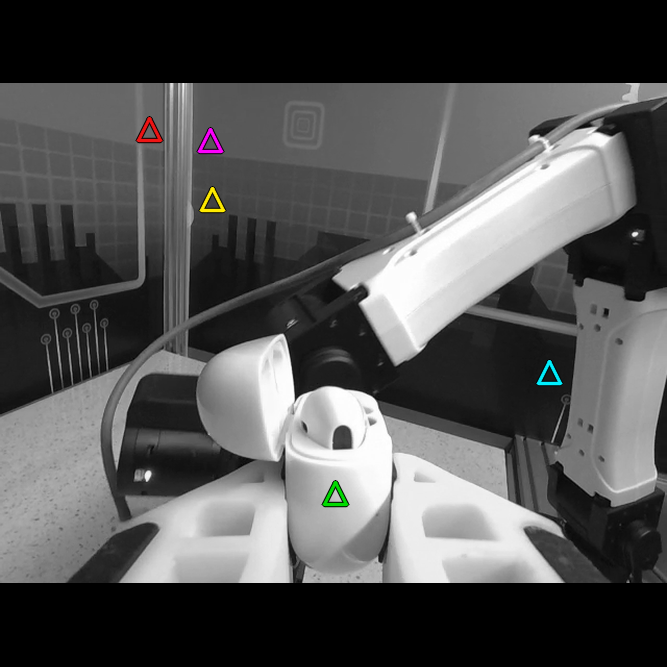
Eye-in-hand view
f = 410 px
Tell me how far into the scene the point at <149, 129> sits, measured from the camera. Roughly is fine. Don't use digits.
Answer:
twenty-nine inches
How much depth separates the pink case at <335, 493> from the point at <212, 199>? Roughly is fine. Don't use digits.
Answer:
twenty-nine inches
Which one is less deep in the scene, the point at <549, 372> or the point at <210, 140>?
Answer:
the point at <549, 372>
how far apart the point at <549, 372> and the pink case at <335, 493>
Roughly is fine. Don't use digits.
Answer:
twenty-eight inches
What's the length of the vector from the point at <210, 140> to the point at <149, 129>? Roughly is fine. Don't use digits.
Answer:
four inches
